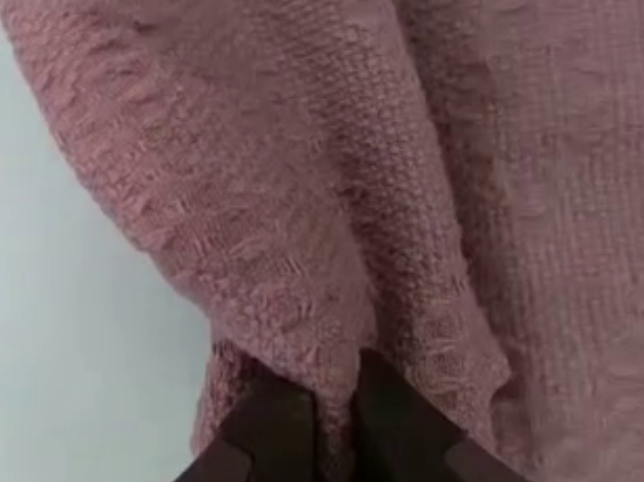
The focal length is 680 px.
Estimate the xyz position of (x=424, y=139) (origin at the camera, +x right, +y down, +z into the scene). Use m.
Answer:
(0.017, -0.017, 0.120)

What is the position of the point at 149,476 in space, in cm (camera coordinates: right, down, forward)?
(-4.6, 6.3, 17.5)

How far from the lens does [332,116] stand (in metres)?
0.118

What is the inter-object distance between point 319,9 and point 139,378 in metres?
0.106

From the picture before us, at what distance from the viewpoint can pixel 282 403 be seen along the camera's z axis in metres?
0.083

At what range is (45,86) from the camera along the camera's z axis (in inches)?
4.10

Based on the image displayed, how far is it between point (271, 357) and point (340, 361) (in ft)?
0.033

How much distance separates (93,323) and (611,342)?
124mm

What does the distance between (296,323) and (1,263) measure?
0.123 meters

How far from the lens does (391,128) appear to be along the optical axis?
0.118m

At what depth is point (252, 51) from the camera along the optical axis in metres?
0.114

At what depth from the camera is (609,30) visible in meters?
0.132

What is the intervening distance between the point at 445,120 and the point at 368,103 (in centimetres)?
2.4

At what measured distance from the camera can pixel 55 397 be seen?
181mm

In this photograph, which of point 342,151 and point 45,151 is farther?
point 45,151

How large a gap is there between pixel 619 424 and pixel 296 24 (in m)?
0.099

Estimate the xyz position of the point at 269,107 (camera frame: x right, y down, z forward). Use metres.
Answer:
(-0.009, -0.022, 0.113)

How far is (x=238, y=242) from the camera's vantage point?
0.332 feet

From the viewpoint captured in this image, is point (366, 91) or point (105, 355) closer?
point (366, 91)

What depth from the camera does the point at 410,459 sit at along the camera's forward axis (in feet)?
0.229
